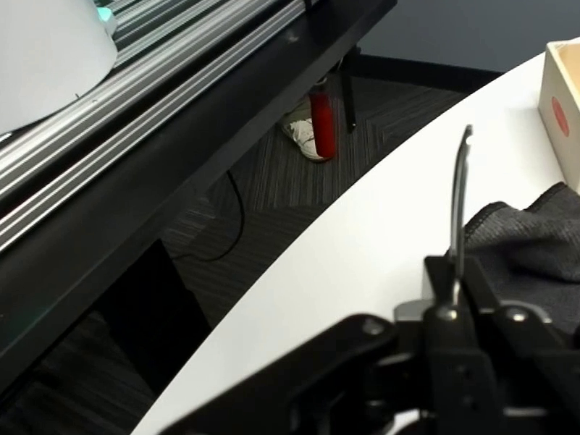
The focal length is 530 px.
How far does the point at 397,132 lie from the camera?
1.804 m

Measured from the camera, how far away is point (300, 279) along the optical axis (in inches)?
14.21

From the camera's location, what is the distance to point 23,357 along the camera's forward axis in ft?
0.799

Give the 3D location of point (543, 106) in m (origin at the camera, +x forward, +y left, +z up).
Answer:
(0.437, -0.217, 0.096)

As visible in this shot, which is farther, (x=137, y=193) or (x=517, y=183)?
(x=517, y=183)

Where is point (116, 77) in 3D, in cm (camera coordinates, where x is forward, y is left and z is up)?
(33.1, 10.1, 8.3)

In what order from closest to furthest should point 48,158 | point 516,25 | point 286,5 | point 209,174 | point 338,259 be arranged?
point 48,158
point 209,174
point 338,259
point 286,5
point 516,25

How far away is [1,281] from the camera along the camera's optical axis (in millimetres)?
272

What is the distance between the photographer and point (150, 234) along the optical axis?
290 millimetres

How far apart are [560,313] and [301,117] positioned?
1.670 meters

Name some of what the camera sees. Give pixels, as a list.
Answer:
- slim strip (458, 216)

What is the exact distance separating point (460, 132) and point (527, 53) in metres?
1.455

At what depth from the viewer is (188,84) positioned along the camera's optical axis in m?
0.365

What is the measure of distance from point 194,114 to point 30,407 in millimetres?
1170

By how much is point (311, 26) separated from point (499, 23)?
1485mm

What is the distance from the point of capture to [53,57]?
0.998ft

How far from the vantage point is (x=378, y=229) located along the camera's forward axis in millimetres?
383

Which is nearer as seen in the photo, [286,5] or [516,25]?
[286,5]
